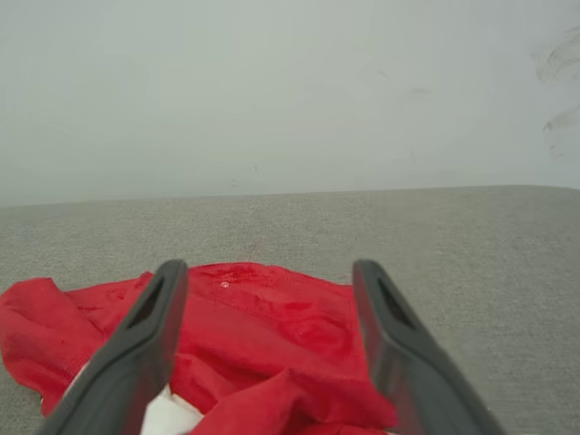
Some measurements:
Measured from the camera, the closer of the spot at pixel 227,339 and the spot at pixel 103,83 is the spot at pixel 227,339.
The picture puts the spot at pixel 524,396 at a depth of 24.8 cm.
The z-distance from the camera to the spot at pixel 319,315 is 28.1 cm.
